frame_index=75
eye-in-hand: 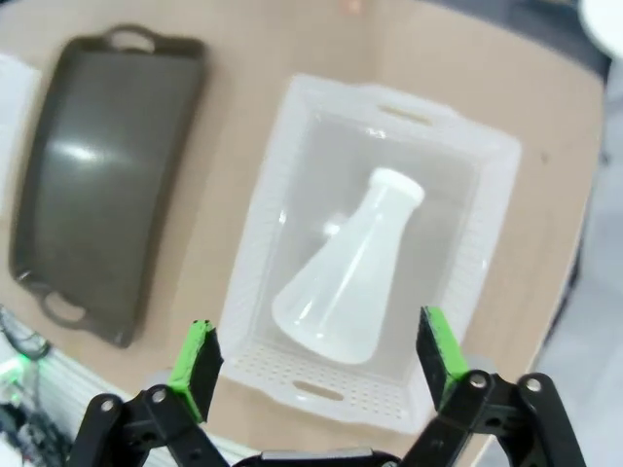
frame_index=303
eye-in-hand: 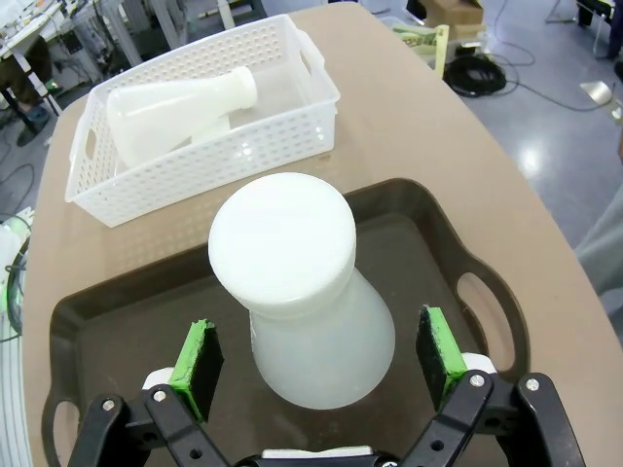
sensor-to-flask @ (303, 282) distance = 11 cm
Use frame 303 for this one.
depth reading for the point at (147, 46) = 192 cm
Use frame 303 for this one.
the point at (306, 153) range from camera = 36 cm
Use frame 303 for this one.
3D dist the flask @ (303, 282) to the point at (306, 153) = 27 cm
